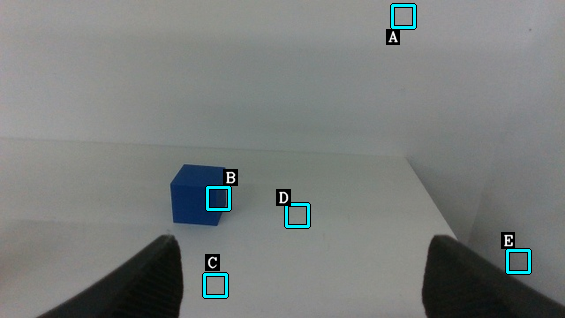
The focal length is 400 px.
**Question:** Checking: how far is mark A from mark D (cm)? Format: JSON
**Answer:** {"estimate_cm": 32.0}

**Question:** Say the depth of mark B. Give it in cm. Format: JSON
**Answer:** {"estimate_cm": 45.0}

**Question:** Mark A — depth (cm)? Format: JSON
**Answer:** {"estimate_cm": 56.3}

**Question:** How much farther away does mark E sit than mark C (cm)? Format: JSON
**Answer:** {"estimate_cm": 20.9}

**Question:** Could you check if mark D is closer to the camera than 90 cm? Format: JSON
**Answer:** {"estimate": true}

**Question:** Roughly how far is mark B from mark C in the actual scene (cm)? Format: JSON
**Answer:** {"estimate_cm": 11.1}

